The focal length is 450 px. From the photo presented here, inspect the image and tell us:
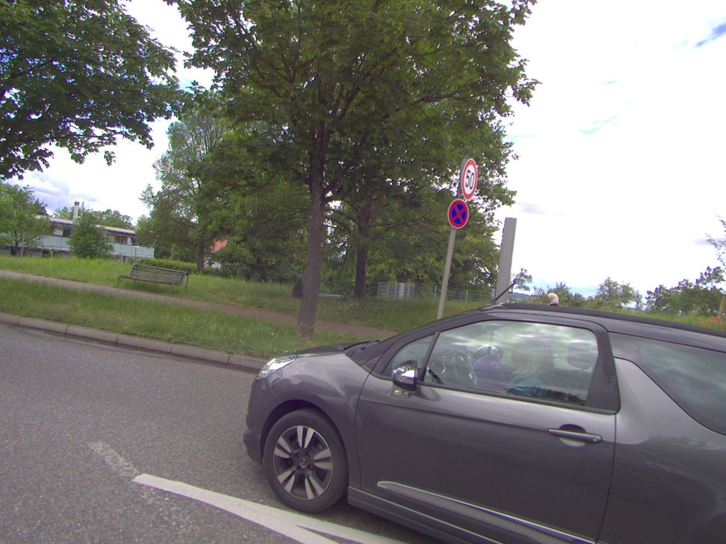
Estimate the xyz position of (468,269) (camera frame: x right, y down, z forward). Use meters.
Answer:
(11.92, -0.25, 49.99)

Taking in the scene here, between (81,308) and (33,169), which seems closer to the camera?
(81,308)

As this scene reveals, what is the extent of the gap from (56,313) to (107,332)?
1.51 m

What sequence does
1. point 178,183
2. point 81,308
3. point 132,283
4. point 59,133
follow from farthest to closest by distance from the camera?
point 178,183 → point 132,283 → point 59,133 → point 81,308

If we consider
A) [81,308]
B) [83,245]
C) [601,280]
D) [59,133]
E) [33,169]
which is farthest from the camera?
[601,280]

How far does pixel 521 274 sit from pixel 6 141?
41.9 metres

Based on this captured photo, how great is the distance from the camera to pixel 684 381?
1.96m

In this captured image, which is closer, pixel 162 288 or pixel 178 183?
pixel 162 288

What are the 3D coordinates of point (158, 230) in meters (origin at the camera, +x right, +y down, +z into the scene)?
(-19.79, -3.80, 44.07)

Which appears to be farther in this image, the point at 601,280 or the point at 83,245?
the point at 601,280

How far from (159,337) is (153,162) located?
43038mm

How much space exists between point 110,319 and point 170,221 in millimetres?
39308

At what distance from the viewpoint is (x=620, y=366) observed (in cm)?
229

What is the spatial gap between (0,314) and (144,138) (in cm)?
467

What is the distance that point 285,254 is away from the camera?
1496 inches

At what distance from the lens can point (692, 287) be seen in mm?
74120

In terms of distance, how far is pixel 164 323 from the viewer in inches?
310

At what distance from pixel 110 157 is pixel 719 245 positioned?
1763 cm

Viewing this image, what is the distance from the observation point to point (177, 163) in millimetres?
43365

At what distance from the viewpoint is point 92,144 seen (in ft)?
43.5

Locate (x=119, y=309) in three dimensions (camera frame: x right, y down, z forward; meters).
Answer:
(-5.01, 0.74, 9.35)

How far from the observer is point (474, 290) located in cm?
4537

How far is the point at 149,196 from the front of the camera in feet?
142
